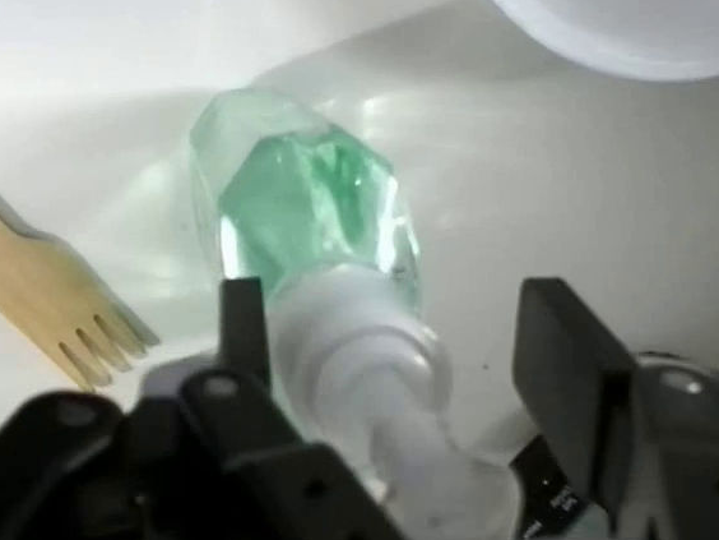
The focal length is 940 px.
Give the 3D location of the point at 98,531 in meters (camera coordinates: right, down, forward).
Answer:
(-0.032, 0.032, 0.113)

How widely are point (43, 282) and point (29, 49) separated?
6.9 cm

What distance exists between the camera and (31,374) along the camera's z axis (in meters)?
0.279

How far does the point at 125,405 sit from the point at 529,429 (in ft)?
0.446

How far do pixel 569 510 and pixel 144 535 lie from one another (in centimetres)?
21.7

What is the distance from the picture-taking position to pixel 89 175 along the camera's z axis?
26.6 centimetres

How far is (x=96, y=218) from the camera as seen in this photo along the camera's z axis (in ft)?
0.886

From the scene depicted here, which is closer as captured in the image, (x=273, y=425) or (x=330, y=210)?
(x=273, y=425)

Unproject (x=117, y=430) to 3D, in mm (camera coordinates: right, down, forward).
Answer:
(-30, 20, 114)

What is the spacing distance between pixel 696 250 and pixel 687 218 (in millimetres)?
12

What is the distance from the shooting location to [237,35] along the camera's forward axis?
26.5 cm

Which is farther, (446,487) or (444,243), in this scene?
(444,243)

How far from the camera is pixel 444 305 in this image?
307 millimetres

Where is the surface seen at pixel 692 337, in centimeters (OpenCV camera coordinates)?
(11.0, 2.2, 33.4)

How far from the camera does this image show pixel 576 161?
30.3 centimetres

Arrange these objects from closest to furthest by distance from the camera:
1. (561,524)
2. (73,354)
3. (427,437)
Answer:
(427,437) → (73,354) → (561,524)

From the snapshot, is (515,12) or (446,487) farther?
(515,12)

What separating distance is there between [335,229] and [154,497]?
86 mm

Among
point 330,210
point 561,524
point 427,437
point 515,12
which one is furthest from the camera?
point 561,524

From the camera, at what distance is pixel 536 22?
0.252 meters

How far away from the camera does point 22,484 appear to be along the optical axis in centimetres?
10.0

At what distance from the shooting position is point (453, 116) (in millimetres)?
289

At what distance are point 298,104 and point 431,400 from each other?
0.140m
